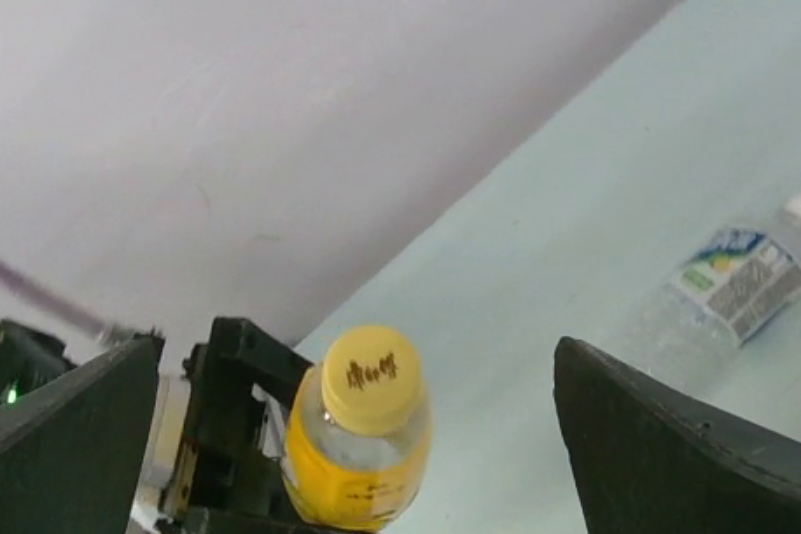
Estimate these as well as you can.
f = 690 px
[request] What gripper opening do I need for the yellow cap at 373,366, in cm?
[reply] approximately 2.9 cm
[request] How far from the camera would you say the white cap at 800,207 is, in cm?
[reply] approximately 51.2 cm
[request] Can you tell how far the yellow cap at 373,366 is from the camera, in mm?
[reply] approximately 205 mm
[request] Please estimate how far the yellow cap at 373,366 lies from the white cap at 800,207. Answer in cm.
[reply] approximately 45.6 cm
